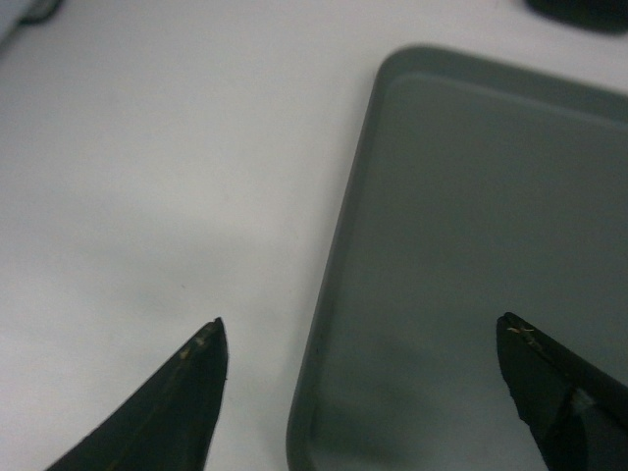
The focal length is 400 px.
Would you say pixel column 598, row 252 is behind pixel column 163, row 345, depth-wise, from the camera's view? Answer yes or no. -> Yes.
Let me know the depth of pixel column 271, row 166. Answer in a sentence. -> It's 21.2 cm away.
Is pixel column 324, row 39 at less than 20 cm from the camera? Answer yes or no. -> No.
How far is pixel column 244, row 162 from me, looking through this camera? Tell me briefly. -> Estimated at 21.2 cm.
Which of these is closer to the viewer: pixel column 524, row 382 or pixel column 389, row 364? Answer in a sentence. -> It looks like pixel column 524, row 382 is nearer.
